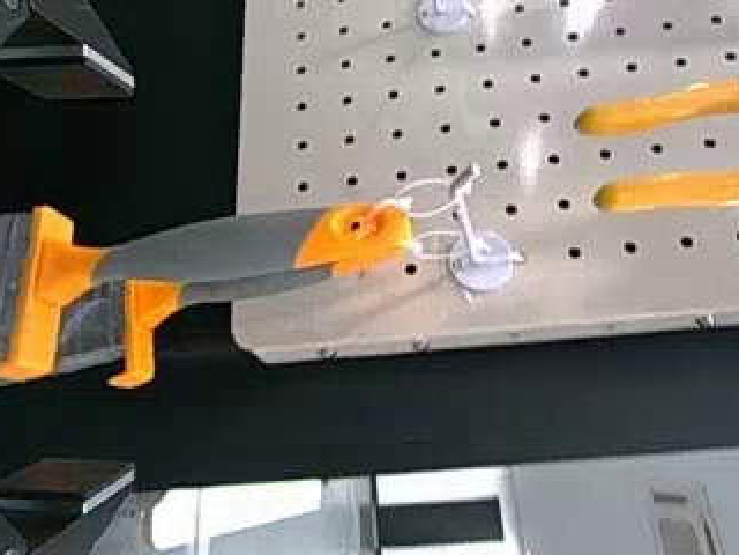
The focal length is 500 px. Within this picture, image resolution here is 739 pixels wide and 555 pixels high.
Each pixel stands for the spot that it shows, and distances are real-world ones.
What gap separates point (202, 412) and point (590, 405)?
209 mm

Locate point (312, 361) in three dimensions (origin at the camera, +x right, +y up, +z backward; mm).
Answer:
(-32, -47, -283)

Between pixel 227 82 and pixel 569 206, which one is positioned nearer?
pixel 569 206

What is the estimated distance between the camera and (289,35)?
1.107 feet

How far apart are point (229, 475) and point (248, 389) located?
0.148 ft

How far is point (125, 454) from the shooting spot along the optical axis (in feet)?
0.90

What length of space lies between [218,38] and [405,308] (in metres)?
0.26

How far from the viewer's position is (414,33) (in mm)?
328

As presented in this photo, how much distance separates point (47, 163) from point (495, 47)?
1.008ft

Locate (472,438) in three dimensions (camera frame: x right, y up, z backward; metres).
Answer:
(0.054, -0.084, -0.261)

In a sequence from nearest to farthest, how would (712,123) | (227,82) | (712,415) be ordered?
(712,415)
(712,123)
(227,82)

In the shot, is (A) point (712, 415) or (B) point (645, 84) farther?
(B) point (645, 84)

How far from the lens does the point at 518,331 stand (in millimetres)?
255

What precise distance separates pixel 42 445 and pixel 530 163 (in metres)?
0.32

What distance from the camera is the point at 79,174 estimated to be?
1.096ft

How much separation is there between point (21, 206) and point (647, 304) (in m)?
0.38

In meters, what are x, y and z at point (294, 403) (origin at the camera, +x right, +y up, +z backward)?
(-0.041, -0.069, -0.276)

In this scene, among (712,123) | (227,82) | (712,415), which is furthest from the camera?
(227,82)

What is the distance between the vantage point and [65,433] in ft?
0.92

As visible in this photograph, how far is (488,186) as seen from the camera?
11.13 inches

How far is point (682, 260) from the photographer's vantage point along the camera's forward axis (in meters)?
0.26

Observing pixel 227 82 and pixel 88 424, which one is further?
pixel 227 82

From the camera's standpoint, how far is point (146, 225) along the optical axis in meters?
0.32
